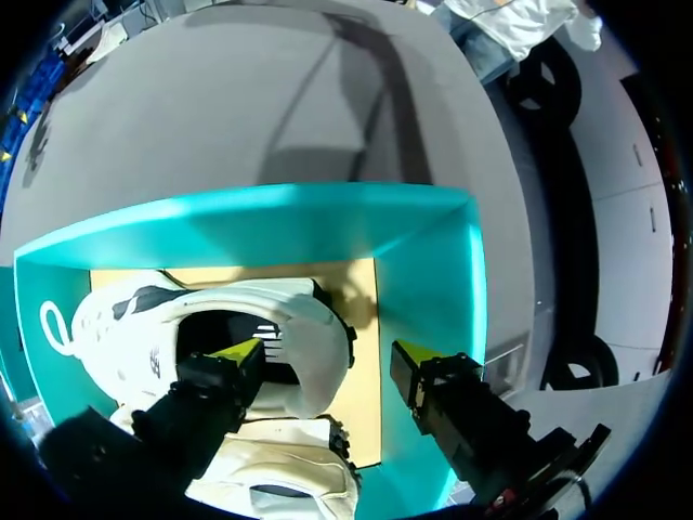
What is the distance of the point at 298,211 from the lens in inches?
3.20

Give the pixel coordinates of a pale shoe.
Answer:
[130, 325]

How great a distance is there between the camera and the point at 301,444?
155 mm

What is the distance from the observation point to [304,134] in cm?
22.4

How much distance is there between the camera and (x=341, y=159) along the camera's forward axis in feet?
0.747

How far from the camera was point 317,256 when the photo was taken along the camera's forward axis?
18.3 centimetres

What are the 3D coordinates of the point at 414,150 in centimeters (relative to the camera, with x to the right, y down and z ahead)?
(9.2, -13.0, 24.3)

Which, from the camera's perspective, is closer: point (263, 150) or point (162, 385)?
point (162, 385)

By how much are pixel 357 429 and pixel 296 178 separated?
0.912ft

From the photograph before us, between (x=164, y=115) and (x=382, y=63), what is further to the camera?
(x=382, y=63)

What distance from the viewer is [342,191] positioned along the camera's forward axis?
78mm

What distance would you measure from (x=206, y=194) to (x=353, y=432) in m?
0.261

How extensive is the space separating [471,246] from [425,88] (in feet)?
1.032

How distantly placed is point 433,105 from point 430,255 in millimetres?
273

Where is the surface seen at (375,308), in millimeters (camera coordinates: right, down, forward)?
(36, 48, 214)

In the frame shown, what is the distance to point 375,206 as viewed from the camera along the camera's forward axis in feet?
0.270

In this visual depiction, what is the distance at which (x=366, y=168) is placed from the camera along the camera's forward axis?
0.759 feet

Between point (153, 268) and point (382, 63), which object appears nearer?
point (153, 268)
